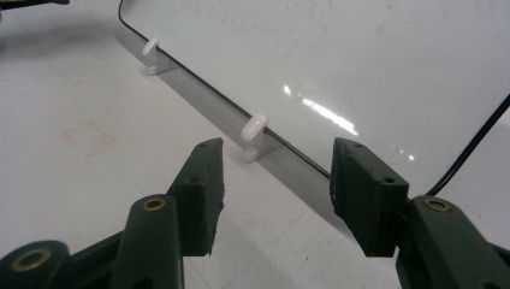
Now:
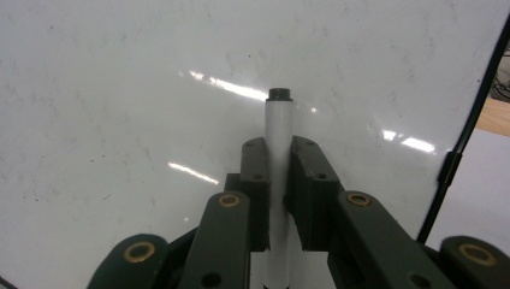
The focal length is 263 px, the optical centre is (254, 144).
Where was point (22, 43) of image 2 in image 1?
out of view
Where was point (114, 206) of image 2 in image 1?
[295, 34]
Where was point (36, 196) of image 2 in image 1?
[241, 31]
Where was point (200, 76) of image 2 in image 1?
out of view
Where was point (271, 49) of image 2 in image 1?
out of view
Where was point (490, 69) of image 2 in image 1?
out of view
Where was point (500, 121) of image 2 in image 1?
out of view
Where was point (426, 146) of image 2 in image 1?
out of view
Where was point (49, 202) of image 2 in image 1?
[249, 34]
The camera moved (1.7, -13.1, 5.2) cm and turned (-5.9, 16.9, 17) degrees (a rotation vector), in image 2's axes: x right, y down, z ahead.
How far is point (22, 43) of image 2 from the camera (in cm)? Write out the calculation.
Match in image 1: out of view, so can't triangulate
Estimated depth ≈ 14.9 cm
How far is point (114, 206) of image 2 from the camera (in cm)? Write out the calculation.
Match in image 1: (295, 34)
Lens distortion: small
Corrected for the turn = (295, 34) rotated by (5.9, -16.9, -17) degrees = (177, 3)
Parallax in y = 3 - 206 = -203 px
Pixels from centre = 3 - 144 = -141 px
Depth = (focal length * move down - pixels from centre * move ahead) / parallax = (263 * (-13.1) - (-141) * 5.2) / (-203) = (-3445.3 - (-733.2)) / (-203) = -2712.1 / (-203) = 13.4 cm
